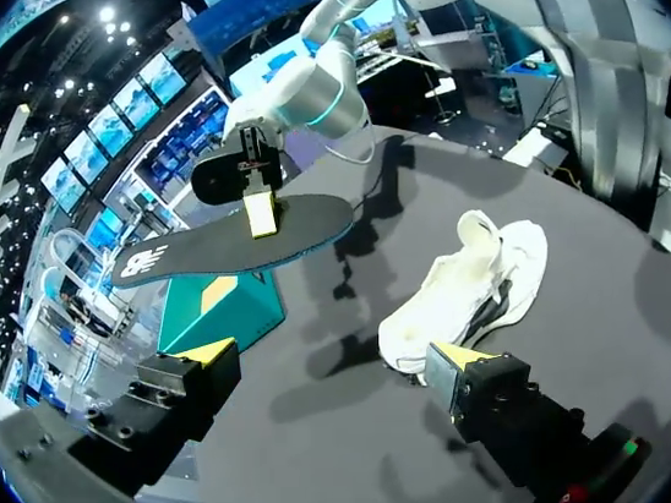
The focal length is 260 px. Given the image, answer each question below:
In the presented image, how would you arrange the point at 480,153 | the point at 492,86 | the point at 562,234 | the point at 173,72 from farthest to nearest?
the point at 173,72, the point at 492,86, the point at 480,153, the point at 562,234

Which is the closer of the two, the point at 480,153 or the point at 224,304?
the point at 224,304

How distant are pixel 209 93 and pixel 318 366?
19.972 ft

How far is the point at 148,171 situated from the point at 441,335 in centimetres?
671.3

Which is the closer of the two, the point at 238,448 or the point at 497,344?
the point at 497,344

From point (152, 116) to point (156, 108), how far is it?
0.221 metres

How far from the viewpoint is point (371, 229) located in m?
0.570

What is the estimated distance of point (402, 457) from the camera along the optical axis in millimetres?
251

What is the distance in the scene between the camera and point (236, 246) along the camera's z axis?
0.208 m

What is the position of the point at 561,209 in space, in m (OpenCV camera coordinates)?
(0.400, -0.075, 0.326)

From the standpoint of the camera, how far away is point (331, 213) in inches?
9.05

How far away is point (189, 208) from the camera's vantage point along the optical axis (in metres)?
5.305

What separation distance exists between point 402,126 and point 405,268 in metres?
2.647

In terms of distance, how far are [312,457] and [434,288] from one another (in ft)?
1.029

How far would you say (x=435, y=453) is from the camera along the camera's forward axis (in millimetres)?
234

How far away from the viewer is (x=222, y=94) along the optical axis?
177.92 inches

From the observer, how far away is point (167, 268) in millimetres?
193

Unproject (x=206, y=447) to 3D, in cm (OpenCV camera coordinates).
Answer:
(-29.2, 43.3, 39.7)

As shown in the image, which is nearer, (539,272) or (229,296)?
(539,272)

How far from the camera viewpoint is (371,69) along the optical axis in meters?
2.161

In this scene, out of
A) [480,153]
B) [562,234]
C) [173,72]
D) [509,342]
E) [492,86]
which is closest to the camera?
[509,342]

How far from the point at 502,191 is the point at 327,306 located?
0.420m

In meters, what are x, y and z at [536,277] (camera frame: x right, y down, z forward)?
(0.263, 0.034, 0.263)
